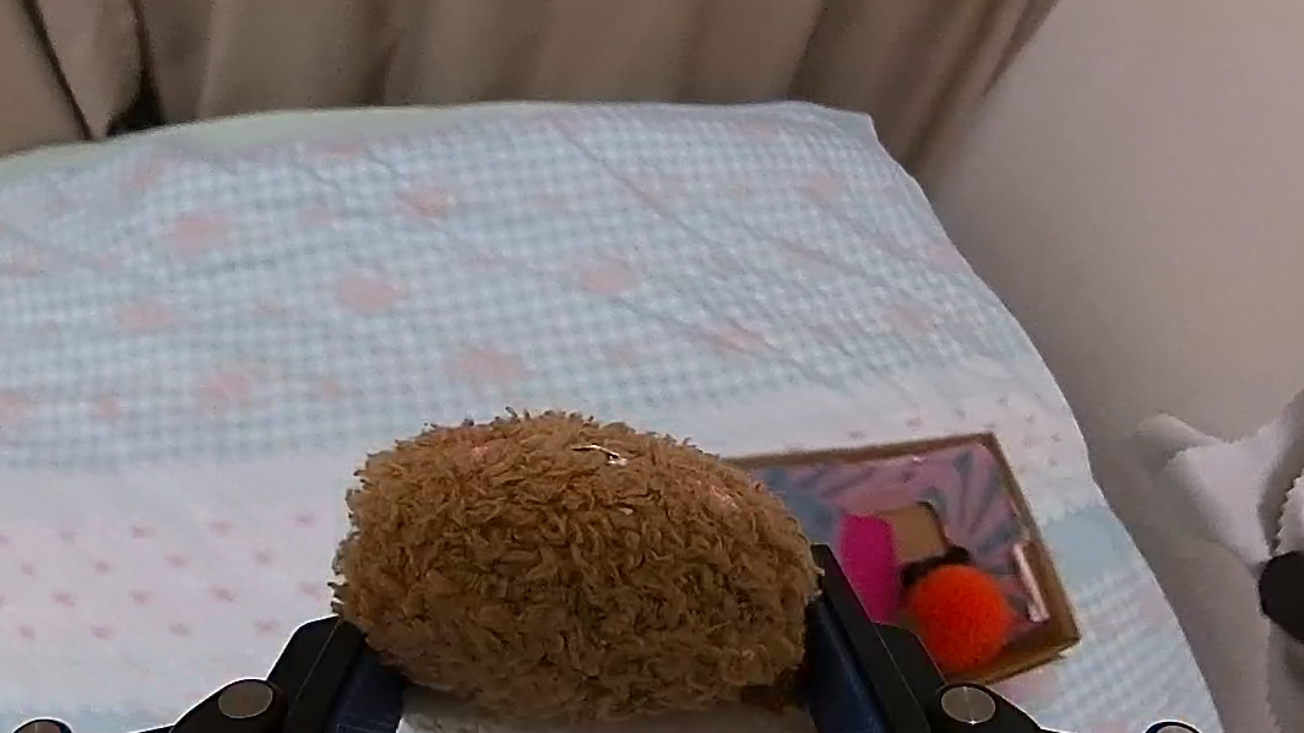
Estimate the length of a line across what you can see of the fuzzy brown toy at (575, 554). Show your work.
True span ≈ 4.0 cm
Opposite edges: (573, 717), (578, 415)
Span in pixels = sqrt((578 - 573)^2 + (717 - 415)^2) = 302 px
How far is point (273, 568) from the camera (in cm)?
45.6
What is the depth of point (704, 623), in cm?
9.1
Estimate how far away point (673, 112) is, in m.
0.774
